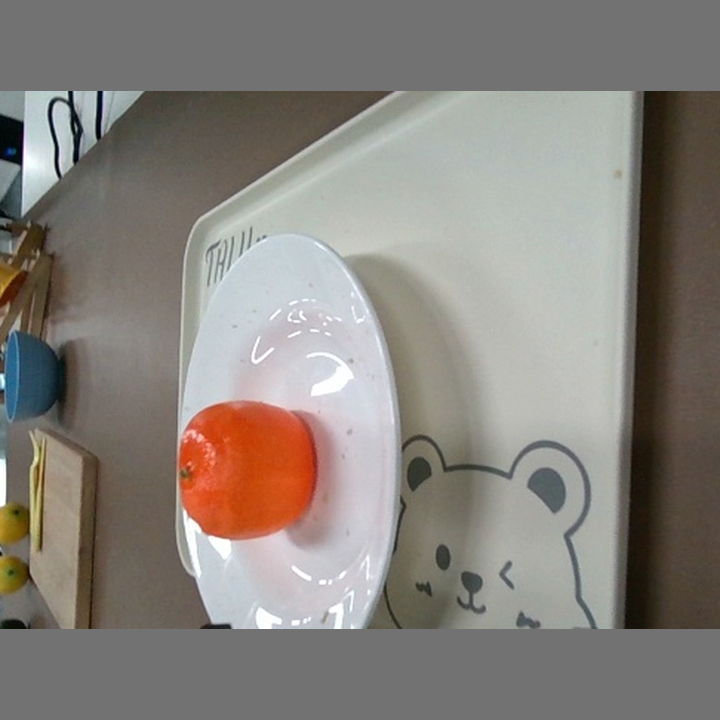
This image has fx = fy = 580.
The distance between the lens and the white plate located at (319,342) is 30.7 centimetres.
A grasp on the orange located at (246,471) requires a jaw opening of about 6.6 centimetres.
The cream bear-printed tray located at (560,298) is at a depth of 20.4 centimetres.
